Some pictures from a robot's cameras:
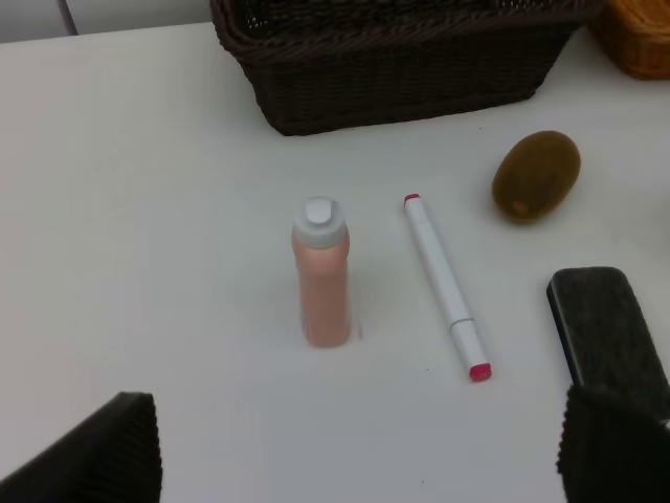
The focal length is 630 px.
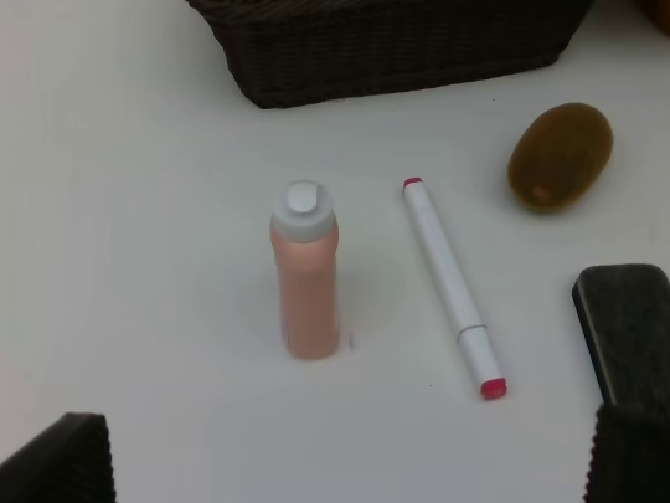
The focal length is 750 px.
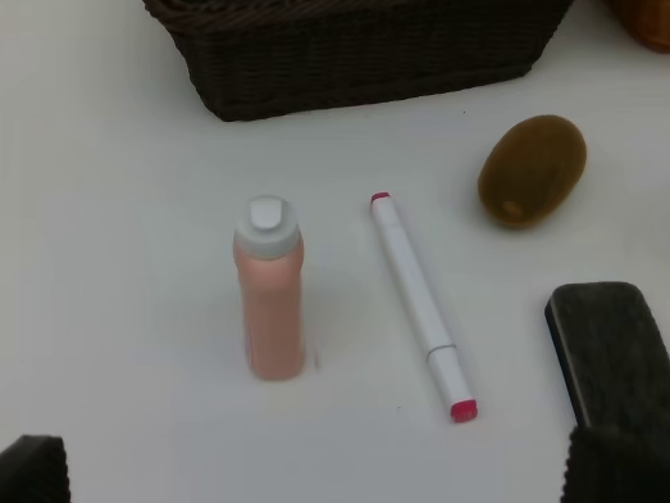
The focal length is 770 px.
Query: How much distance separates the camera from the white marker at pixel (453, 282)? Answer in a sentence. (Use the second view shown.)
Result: The depth of the white marker at pixel (453, 282) is 44 cm.
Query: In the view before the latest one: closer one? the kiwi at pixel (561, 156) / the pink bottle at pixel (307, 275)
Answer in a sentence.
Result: Of the kiwi at pixel (561, 156) and the pink bottle at pixel (307, 275), the shallower in depth is the pink bottle.
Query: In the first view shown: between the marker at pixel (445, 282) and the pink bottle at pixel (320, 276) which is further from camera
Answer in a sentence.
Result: Of the marker at pixel (445, 282) and the pink bottle at pixel (320, 276), the one with the larger depth is the marker.
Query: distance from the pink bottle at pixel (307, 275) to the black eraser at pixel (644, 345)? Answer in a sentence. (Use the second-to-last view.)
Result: Between the pink bottle at pixel (307, 275) and the black eraser at pixel (644, 345), the distance is 19 cm.
